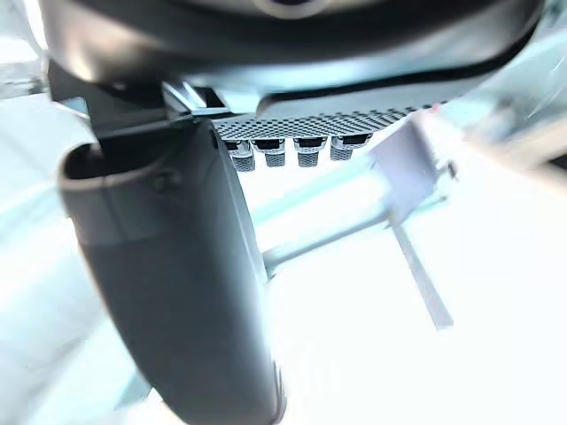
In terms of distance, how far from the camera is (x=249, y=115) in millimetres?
64

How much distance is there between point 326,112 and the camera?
6.4cm

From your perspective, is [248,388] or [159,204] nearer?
[159,204]

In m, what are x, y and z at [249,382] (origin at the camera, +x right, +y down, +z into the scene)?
(-0.010, 0.042, 0.068)

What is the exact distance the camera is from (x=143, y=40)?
1.63 inches

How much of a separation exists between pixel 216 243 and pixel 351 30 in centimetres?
4.4

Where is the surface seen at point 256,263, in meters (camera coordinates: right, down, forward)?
(-0.009, 0.013, 0.073)

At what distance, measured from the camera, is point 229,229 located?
0.058m

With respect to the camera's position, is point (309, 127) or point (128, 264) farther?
point (309, 127)

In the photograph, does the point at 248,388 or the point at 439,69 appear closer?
the point at 439,69

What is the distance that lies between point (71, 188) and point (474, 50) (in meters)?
0.068

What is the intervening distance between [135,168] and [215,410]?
0.063 meters

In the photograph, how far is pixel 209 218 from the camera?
0.178 ft

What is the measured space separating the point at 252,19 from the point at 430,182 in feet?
4.149

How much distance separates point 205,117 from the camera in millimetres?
62

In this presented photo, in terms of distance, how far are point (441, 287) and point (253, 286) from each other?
129.0cm

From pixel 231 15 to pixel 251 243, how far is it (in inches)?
1.90

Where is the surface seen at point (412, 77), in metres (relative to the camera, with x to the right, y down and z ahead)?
(0.022, -0.024, 0.047)

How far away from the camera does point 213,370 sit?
0.210 ft

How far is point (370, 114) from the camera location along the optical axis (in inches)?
2.66

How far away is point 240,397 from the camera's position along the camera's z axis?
0.069m
